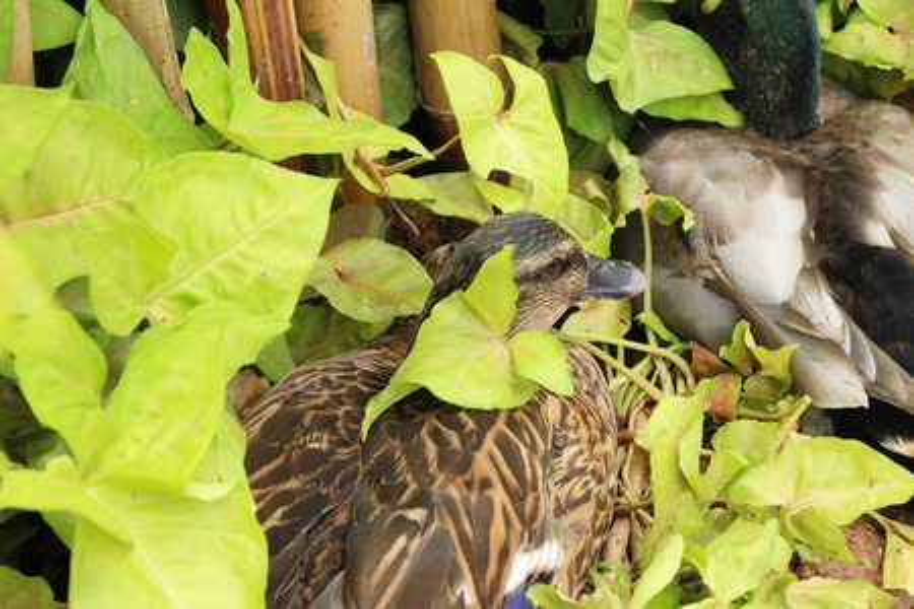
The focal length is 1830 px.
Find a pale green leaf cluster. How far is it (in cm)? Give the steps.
Pixel: (478, 350)
Opposite edges: (368, 402), (545, 333)
Apparent size = sqrt((545 - 368)^2 + (402 - 333)^2) = 190 px
Actual size: about 9.5 cm
Depth = focal length * actual size / apparent size = 1830 * 9.5 / 190 = 91.5 cm
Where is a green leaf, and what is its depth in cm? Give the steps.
Pixel: (216, 242)
Opposite edges: (92, 293), (332, 193)
Apparent size = sqrt((332 - 92)^2 + (293 - 193)^2) = 260 px
Actual size: about 11.3 cm
Depth = focal length * actual size / apparent size = 1830 * 11.3 / 260 = 79.5 cm
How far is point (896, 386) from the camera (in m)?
1.124
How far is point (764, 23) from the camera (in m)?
1.254
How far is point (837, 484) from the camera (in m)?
0.983
